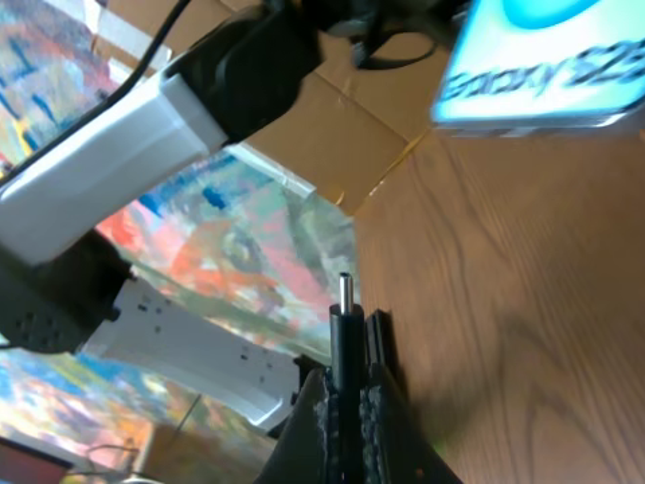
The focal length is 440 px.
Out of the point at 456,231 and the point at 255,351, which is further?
the point at 456,231

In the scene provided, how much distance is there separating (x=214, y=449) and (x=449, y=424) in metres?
1.412

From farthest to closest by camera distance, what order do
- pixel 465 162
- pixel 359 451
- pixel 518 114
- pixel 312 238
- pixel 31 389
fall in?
pixel 31 389 → pixel 312 238 → pixel 465 162 → pixel 518 114 → pixel 359 451

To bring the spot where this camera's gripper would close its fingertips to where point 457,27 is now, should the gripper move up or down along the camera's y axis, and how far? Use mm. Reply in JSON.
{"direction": "up", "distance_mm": 121}

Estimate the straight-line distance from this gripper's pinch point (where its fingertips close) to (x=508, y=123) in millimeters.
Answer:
81

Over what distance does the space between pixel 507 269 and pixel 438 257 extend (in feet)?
0.446

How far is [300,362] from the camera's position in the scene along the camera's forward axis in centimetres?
49.8

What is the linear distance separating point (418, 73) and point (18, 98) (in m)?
0.792

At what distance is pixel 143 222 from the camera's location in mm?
1057

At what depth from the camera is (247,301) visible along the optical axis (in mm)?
1210

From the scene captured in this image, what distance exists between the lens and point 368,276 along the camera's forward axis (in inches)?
31.22

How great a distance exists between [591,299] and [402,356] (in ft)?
0.871

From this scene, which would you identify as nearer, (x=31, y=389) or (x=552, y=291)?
(x=552, y=291)

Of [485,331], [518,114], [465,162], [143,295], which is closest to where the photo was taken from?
[518,114]

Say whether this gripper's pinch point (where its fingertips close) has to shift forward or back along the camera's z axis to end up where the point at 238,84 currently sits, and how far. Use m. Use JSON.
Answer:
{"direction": "forward", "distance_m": 0.151}

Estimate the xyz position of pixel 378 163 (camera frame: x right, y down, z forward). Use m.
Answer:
(0.120, -0.167, 0.927)

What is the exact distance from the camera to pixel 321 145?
907mm

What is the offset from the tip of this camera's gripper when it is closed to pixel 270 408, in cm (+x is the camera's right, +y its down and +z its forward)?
(-5.3, 12.8, 33.4)

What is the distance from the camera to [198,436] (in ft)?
5.308

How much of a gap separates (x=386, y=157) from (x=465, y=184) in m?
0.275

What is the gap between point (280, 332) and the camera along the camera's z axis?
1284 mm

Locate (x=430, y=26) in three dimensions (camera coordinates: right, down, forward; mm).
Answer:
(44, -87, 174)

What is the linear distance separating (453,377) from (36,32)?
914mm

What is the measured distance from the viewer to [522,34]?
113mm

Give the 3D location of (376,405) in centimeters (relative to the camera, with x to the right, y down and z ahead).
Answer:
(1.0, 2.8, 7.5)

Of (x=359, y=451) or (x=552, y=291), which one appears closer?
(x=359, y=451)

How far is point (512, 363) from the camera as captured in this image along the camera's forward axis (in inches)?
17.37
